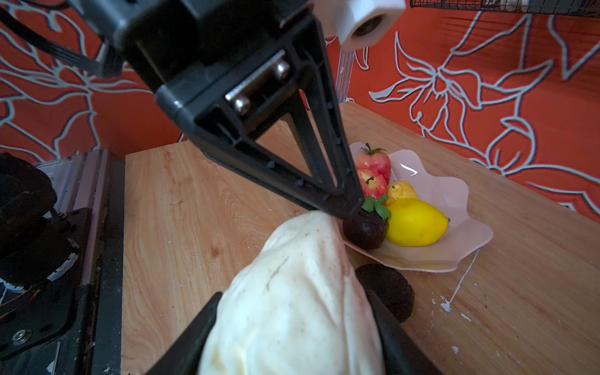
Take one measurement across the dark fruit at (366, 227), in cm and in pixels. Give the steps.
True span ≈ 4.9 cm
Opposite edges: (354, 243), (377, 213)
Span in pixels = √((377 − 354)² + (243 − 213)²) = 38 px
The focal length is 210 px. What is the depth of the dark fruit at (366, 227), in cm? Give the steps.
Depth = focal length × true span ÷ span in pixels = 210 × 4.9 ÷ 38 = 27.1 cm
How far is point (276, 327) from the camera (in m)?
0.07
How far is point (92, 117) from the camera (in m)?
0.48
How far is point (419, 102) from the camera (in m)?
0.58
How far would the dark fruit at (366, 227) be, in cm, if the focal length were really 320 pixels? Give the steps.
Depth = focal length × true span ÷ span in pixels = 320 × 4.9 ÷ 38 = 41.3 cm
